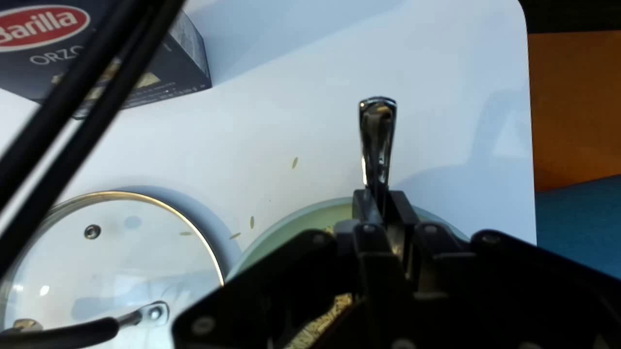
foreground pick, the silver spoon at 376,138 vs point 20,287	The silver spoon at 376,138
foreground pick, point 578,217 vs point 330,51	Point 330,51
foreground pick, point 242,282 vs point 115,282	Point 242,282
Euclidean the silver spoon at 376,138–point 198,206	15.1 centimeters
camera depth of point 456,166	24.9 centimeters
